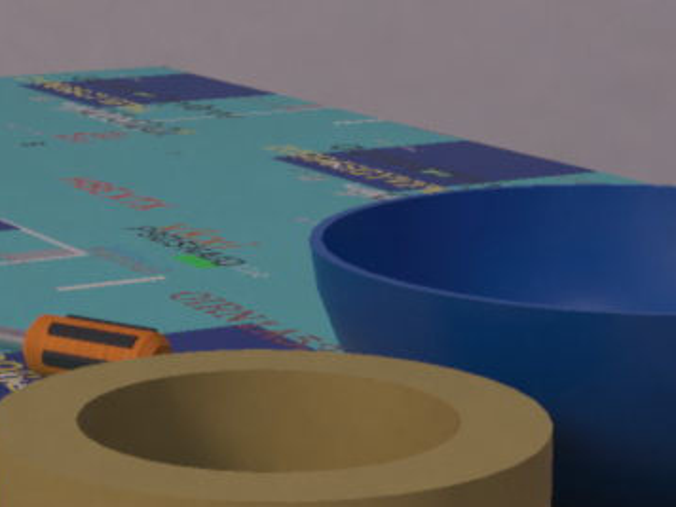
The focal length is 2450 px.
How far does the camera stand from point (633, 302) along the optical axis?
67.3 cm

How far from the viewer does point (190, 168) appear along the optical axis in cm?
106.5

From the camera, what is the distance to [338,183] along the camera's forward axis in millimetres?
1031

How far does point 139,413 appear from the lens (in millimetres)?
511

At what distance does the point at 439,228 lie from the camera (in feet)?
2.17
